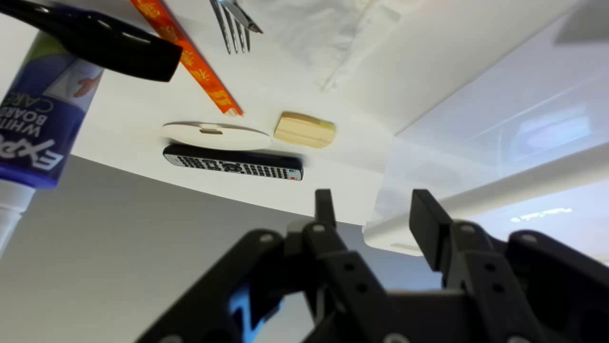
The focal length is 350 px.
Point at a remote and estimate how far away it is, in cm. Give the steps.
Location: (232, 164)
Endpoints: (162, 153), (303, 169)
Size in pixels = sqrt((303 - 162)^2 + (169 - 153)^2) = 142 px
True size: about 20.1 cm
Depth = focal length * true size / size in pixels = 350 * 20.1 / 142 = 49.5 cm
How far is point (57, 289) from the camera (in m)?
0.847
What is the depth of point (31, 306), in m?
0.826
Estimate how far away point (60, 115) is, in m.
0.253
